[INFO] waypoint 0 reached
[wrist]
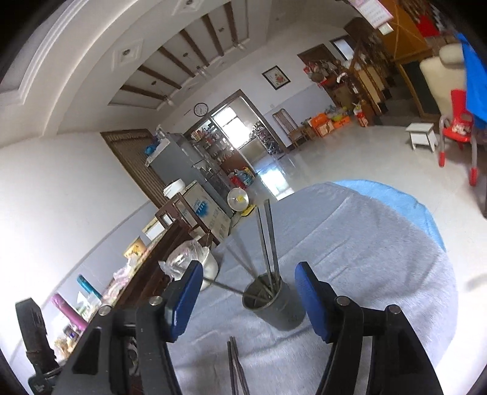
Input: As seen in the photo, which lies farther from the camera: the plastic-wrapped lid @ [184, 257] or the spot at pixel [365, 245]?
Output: the plastic-wrapped lid @ [184, 257]
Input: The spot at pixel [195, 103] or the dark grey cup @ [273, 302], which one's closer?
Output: the dark grey cup @ [273, 302]
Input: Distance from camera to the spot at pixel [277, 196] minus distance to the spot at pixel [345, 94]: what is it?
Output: -62.0 centimetres
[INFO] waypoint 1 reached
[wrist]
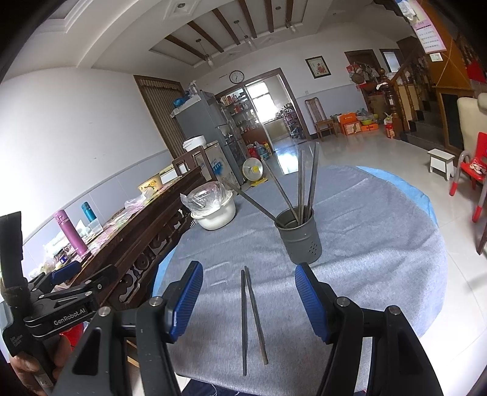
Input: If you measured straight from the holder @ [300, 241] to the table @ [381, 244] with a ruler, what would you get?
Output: 17.3 centimetres
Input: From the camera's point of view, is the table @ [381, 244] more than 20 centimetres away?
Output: yes
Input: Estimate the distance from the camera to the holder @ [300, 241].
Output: 33.8 centimetres
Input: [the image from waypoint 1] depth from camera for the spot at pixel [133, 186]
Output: 175.1 centimetres
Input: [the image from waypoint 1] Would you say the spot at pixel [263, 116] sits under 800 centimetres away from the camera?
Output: yes
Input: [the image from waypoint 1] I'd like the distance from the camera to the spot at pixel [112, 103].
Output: 153.1 centimetres
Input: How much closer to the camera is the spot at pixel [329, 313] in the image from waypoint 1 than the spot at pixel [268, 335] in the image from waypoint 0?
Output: 24.2 centimetres
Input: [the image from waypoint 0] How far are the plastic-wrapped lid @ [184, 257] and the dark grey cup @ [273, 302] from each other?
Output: 41.2 centimetres
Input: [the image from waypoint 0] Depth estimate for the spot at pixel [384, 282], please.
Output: 23.9 centimetres
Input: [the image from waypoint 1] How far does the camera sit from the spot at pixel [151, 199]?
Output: 75.8 centimetres
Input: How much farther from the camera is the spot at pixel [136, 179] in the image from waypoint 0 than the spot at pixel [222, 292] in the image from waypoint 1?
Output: 206.0 centimetres
